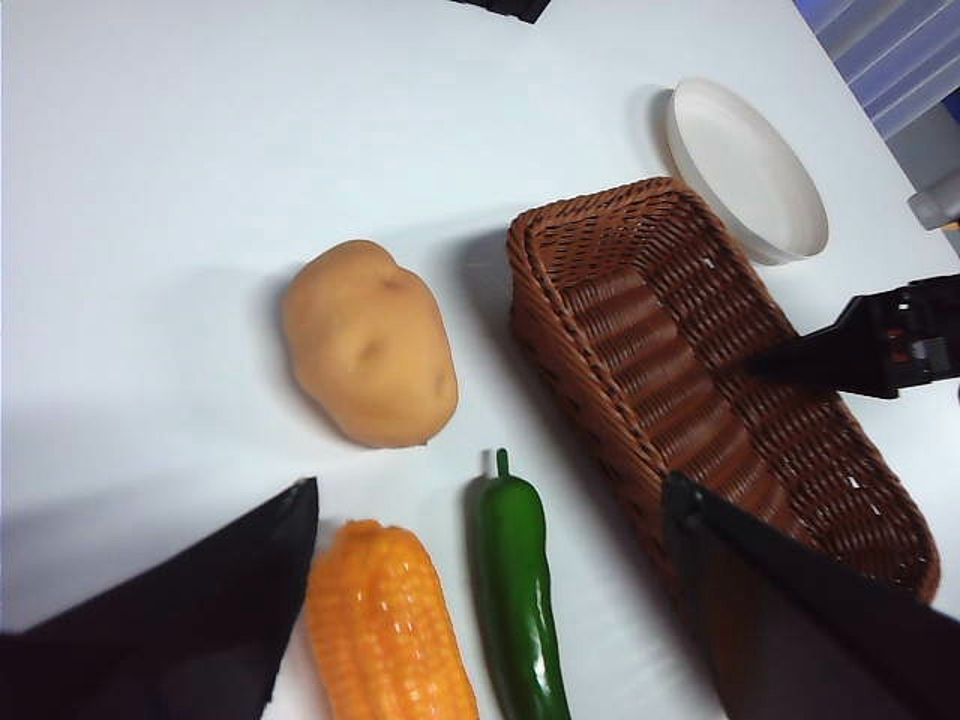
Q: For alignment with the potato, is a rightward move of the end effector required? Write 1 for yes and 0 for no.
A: 0
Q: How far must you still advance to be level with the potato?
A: Something like 13.9 cm.
